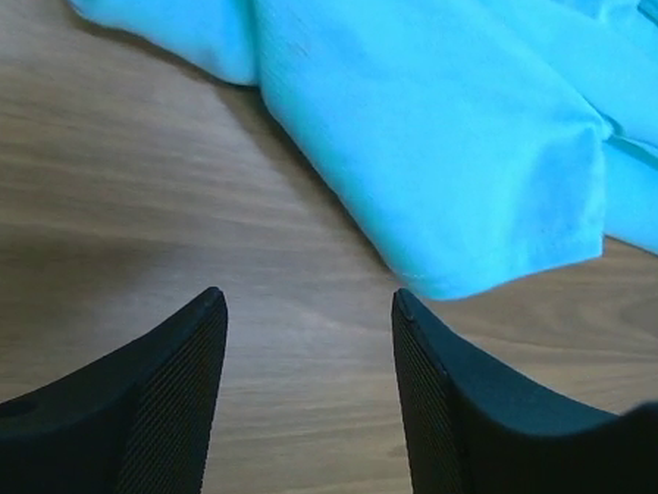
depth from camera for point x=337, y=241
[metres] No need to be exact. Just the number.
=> 0.21
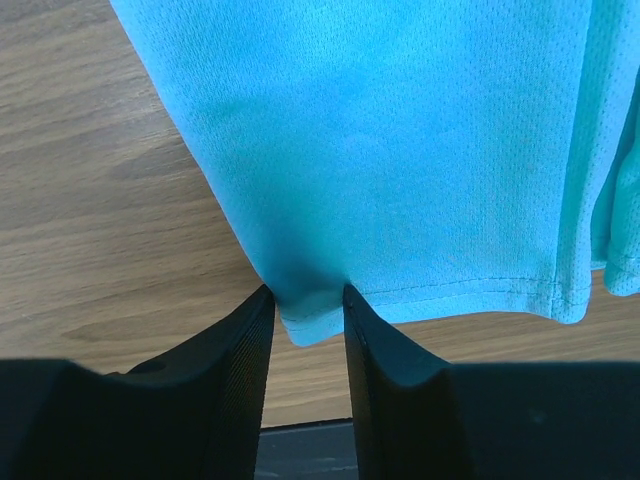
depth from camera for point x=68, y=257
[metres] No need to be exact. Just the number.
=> 0.14
